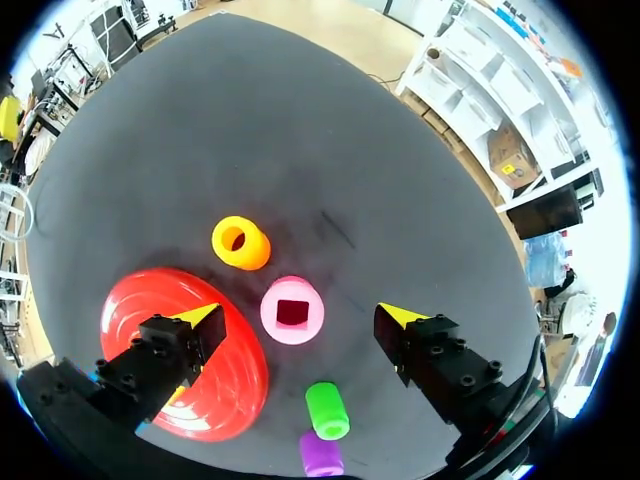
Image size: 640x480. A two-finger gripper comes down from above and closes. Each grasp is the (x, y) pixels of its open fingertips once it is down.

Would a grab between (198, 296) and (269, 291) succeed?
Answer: No

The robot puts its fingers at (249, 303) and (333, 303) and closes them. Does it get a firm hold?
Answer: Yes

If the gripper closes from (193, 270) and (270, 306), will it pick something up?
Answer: No

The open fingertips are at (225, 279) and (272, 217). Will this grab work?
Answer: Yes

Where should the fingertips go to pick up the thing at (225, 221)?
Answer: [[230, 279], [264, 216]]

